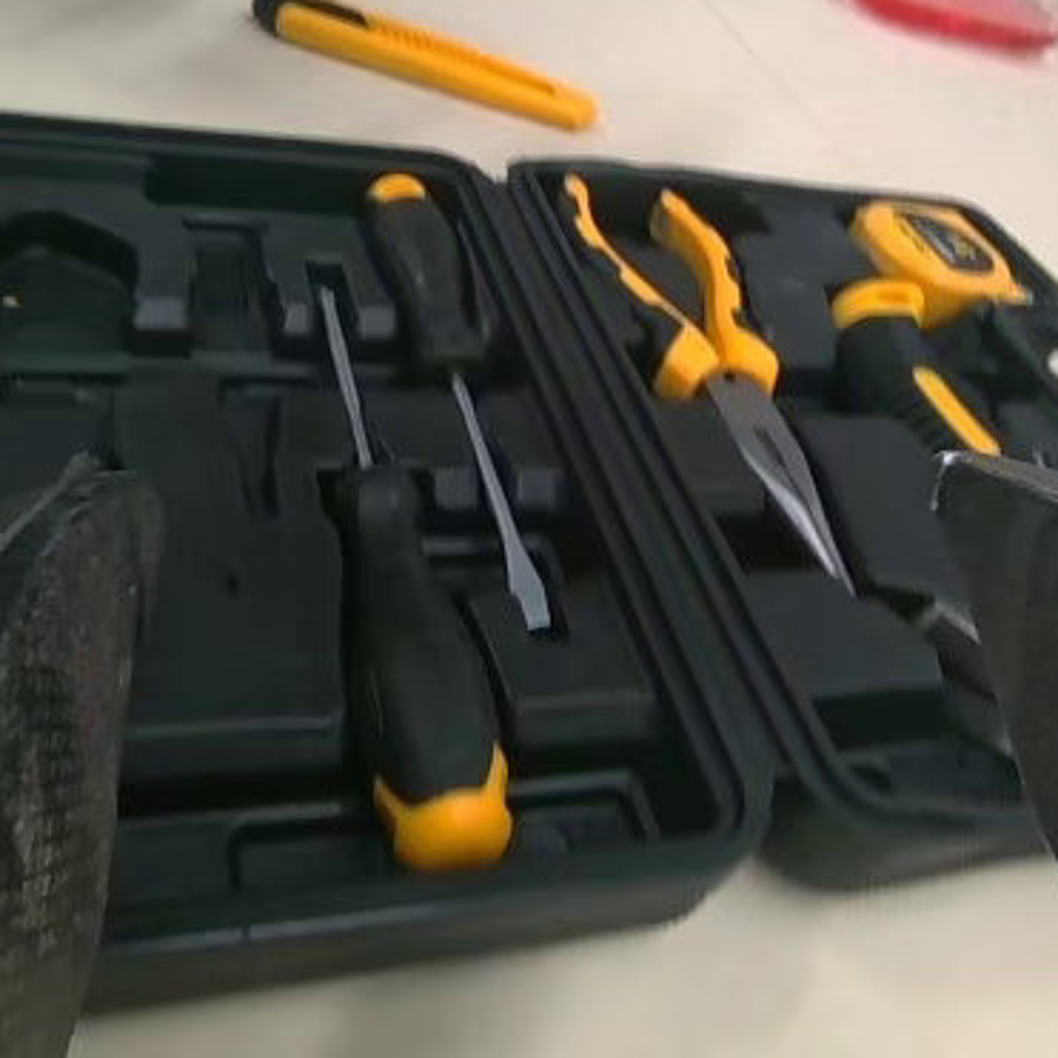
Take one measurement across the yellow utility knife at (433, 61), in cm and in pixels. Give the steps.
True size ≈ 14.6 cm
Opposite edges: (256, 5), (598, 113)
Apparent size = √((598 − 256)² + (113 − 5)²) = 359 px
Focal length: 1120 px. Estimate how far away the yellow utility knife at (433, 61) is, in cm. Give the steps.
Depth = focal length × true size / apparent size = 1120 × 14.6 / 359 = 45.5 cm
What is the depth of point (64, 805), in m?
0.072
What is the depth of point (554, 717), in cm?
20.7
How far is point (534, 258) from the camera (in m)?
0.316
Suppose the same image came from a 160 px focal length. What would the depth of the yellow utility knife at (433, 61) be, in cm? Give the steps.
Depth = focal length × true size / apparent size = 160 × 14.6 / 359 = 6.5 cm
